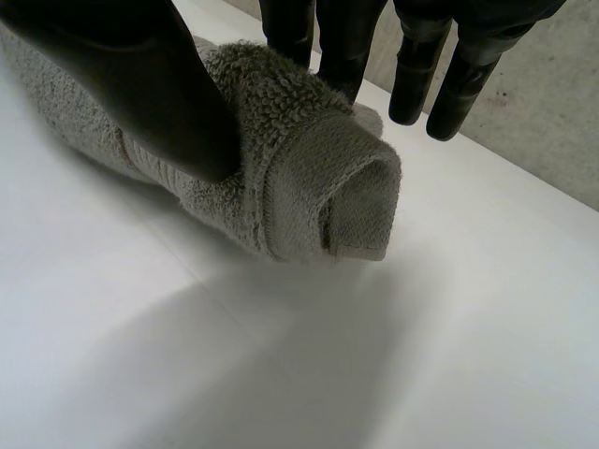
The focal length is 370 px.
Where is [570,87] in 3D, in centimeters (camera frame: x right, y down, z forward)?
(36.8, -18.0, 49.0)

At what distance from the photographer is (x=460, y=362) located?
19.0 cm

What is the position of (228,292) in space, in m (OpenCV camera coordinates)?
(-0.031, 0.033, 0.171)

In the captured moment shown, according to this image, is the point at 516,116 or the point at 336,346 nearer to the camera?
the point at 336,346

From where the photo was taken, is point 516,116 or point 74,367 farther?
point 516,116

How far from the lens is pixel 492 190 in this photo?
41.5cm

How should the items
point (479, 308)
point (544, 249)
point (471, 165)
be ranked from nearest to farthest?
point (479, 308) < point (544, 249) < point (471, 165)

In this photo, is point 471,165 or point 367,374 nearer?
point 367,374

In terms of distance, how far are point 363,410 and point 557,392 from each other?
125 millimetres

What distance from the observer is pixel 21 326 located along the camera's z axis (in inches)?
5.14

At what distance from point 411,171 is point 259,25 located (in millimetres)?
535

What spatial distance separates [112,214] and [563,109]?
1.893 feet

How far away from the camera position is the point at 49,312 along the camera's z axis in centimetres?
13.7

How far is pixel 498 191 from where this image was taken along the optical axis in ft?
1.37

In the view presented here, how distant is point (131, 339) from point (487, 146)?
1.921 ft

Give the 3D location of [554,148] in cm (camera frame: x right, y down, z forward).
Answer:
(36.6, -10.4, 51.8)

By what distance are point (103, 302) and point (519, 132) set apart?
0.59 metres

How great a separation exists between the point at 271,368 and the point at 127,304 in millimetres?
64

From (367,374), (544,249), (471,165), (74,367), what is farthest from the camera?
(471,165)

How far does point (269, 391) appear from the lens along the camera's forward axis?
0.469 ft

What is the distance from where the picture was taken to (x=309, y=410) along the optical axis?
14.3cm

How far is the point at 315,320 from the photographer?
177 millimetres

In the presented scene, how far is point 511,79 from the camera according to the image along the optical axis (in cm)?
52.8
